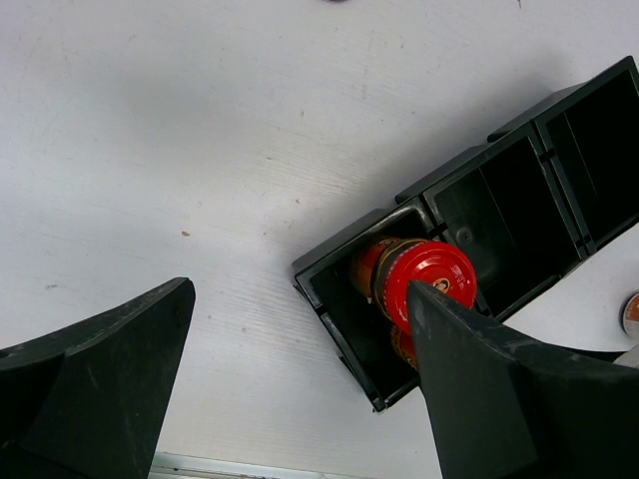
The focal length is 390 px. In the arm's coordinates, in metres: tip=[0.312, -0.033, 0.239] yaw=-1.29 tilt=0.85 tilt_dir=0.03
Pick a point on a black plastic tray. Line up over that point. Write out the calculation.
Black plastic tray: at (531, 200)
Where the gripper would land: (243, 246)
Offset right in the picture ≈ 0.265 m
Offset up in the picture ≈ 0.043 m
Picture right, in the arm's axes = (cos(yaw), sin(yaw)) = (cos(-1.29), sin(-1.29)) = (0.277, -0.961)
Picture up, in the arm's axes = (-sin(yaw), cos(yaw)) = (0.961, 0.277)
Move = offset right · picture right + offset up · picture up = 0.265 · (0.277, -0.961) + 0.043 · (0.961, 0.277) = (0.115, -0.243) m
New position = tip + move = (0.312, -0.033) + (0.115, -0.243) = (0.427, -0.276) m
Length of the move = √(0.115² + (-0.243)²) = 0.269 m
Already lined up (within 0.02 m)? 0.269 ≥ 0.02, so no
